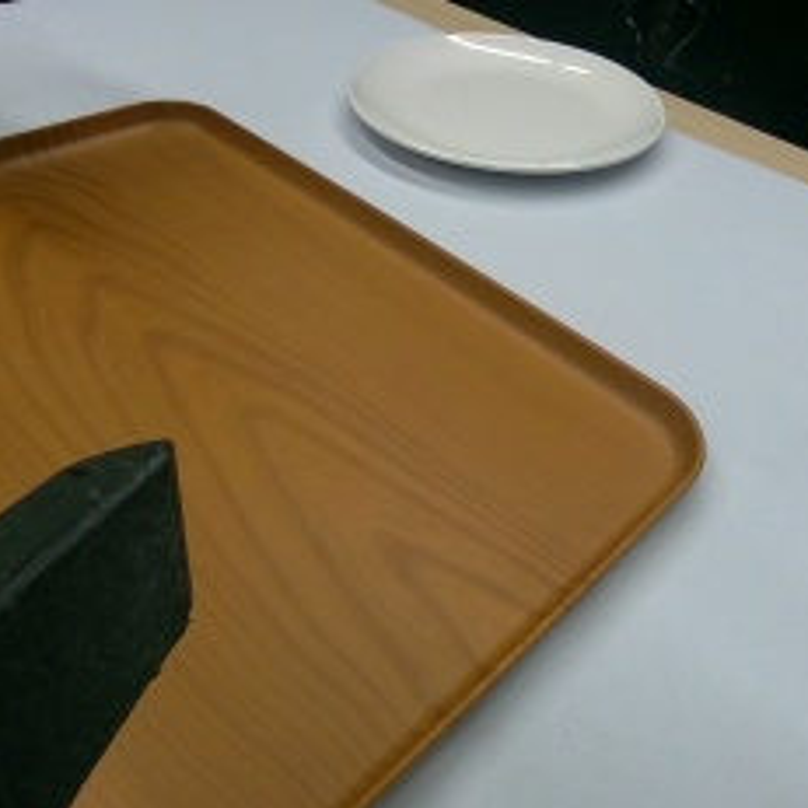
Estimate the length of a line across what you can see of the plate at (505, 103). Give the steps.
Physical size ≈ 19.7 cm
Edge pixels: (355, 104), (662, 104)
Apparent size = 662 − 355 = 307 px
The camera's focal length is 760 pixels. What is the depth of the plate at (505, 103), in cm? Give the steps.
Distance from the camera = focal length × physical size ÷ apparent size = 760 × 19.7 ÷ 307 = 48.8 cm
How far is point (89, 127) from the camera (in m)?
0.419
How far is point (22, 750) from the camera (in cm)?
6.2
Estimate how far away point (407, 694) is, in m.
0.216
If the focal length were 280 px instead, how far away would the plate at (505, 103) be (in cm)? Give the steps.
Distance from the camera = focal length × physical size ÷ apparent size = 280 × 19.7 ÷ 307 = 18.0 cm
